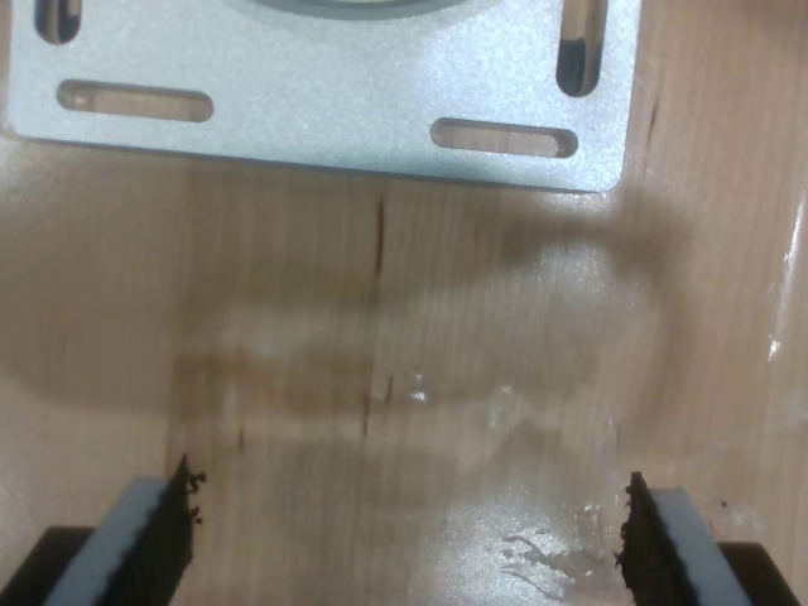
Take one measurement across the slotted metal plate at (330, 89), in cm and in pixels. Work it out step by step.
Actual size ≈ 11.8 cm
Edges: (9, 95), (630, 95)
Size in pixels = 630 - 9 = 621 px
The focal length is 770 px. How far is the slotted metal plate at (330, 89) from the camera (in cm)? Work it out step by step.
Distance from the camera = focal length * actual size / size in pixels = 770 * 11.8 / 621 = 14.6 cm
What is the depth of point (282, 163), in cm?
15.3
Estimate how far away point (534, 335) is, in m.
0.166
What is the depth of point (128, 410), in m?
0.164
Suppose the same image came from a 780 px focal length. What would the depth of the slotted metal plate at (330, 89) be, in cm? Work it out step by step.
Distance from the camera = focal length * actual size / size in pixels = 780 * 11.8 / 621 = 14.8 cm
